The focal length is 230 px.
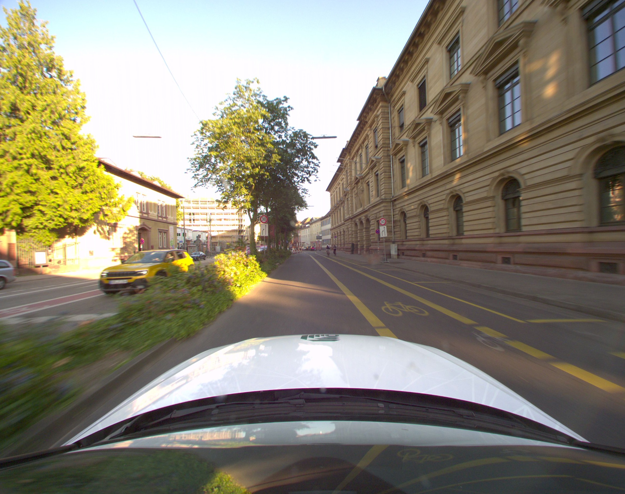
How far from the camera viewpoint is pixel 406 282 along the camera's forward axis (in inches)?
371

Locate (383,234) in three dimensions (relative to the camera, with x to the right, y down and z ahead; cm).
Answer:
(545, -94, 1906)

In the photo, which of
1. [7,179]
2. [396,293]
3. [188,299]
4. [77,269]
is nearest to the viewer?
[188,299]

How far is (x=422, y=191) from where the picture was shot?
17629mm

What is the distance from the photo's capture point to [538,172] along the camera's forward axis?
9304mm

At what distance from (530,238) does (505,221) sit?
1995 millimetres

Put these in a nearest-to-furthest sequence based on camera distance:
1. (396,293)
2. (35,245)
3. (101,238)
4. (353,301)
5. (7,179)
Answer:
(353,301)
(396,293)
(7,179)
(35,245)
(101,238)

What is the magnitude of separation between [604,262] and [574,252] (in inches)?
29.1

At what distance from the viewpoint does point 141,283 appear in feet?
25.5

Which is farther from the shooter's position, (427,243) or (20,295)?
(427,243)

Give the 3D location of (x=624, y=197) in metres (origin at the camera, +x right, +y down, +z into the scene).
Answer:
(9.60, -1.48, 7.29)

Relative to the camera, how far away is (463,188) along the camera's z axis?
1335cm

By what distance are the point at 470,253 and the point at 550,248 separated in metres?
4.17

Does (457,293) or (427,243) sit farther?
(427,243)

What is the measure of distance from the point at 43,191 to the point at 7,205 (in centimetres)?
235

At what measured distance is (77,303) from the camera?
7020 millimetres

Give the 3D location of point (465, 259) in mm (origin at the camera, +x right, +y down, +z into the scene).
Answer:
(8423, 762, 13285)

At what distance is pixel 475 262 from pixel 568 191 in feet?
16.5

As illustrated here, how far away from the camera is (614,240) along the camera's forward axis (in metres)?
7.41

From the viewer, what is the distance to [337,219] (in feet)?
177

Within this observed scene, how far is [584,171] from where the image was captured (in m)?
8.06

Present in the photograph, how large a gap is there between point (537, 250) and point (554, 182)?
2.57 meters

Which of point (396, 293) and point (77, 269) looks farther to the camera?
point (77, 269)
